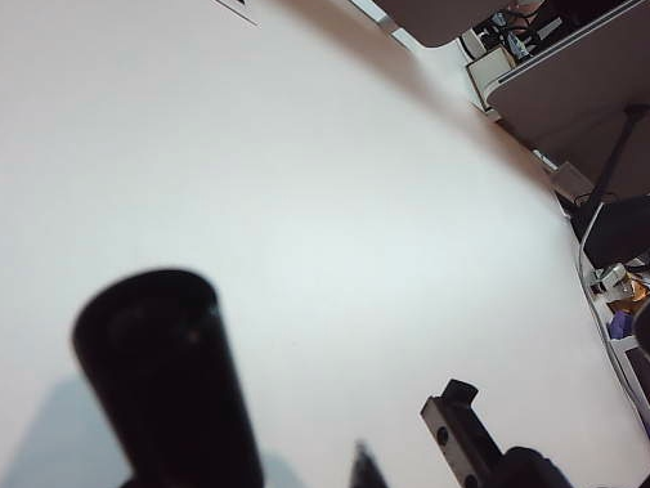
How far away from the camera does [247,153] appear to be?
1.213 feet

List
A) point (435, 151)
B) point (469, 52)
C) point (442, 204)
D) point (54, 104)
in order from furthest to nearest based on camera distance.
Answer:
1. point (469, 52)
2. point (435, 151)
3. point (442, 204)
4. point (54, 104)

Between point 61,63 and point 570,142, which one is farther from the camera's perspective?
point 570,142

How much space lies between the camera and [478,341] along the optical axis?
549mm

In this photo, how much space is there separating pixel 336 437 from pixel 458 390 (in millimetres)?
123

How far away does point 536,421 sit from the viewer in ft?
1.899

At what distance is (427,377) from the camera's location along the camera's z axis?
0.436 meters

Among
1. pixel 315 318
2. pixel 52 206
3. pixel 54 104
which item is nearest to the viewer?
pixel 52 206

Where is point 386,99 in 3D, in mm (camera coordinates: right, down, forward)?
(68, -160, 646)

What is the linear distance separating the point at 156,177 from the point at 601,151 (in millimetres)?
1274

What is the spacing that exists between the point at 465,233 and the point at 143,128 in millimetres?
443

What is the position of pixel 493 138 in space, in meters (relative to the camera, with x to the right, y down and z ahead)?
(0.298, -0.187, 1.040)

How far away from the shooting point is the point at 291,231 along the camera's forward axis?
37.2 centimetres

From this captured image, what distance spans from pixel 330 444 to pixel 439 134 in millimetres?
532

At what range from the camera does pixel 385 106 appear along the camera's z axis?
0.632 metres

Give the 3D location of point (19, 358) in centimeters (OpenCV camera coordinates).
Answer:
(-10.4, 3.9, 19.8)

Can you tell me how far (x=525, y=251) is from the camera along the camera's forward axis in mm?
856

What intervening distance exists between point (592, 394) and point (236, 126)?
2.161 feet

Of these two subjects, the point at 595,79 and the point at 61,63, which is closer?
the point at 61,63

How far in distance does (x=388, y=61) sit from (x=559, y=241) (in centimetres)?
57.4

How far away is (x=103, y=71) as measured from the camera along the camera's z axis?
0.295 metres

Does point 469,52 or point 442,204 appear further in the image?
point 469,52

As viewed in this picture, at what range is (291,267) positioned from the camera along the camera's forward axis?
35.4 centimetres
